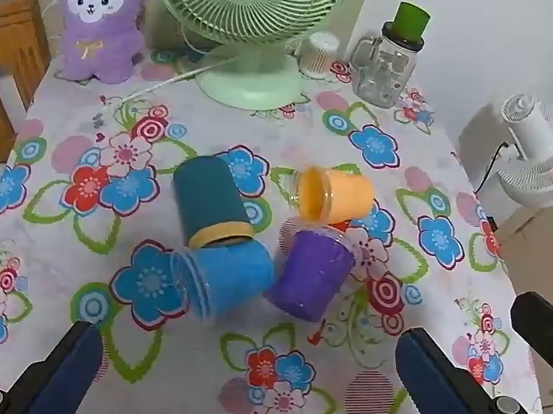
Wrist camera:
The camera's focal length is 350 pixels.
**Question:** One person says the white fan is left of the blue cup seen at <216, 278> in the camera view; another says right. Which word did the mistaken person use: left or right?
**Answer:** left

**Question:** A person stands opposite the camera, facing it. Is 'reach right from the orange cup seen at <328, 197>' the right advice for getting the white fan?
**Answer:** no

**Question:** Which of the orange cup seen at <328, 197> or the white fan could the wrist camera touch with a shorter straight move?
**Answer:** the orange cup

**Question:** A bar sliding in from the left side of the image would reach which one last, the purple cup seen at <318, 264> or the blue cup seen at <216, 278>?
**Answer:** the purple cup

